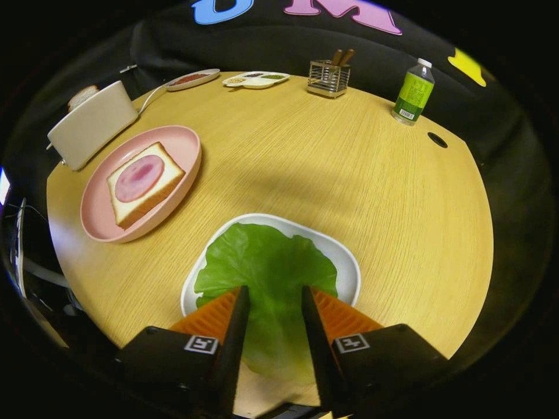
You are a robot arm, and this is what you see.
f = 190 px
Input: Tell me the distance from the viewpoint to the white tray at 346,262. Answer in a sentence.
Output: Its depth is about 15.8 cm.
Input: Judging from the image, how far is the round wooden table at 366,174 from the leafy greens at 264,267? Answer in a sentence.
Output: It comes to 18.0 cm.
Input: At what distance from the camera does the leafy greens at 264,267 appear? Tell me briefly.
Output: 15.4 cm from the camera.
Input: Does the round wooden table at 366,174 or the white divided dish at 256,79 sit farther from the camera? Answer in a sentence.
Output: I think the white divided dish.
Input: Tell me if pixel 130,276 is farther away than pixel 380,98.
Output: no
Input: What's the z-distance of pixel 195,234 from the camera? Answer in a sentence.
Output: That's 18.5 cm.
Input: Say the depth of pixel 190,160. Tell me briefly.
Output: Estimated at 22.1 cm.
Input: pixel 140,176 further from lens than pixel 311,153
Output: no
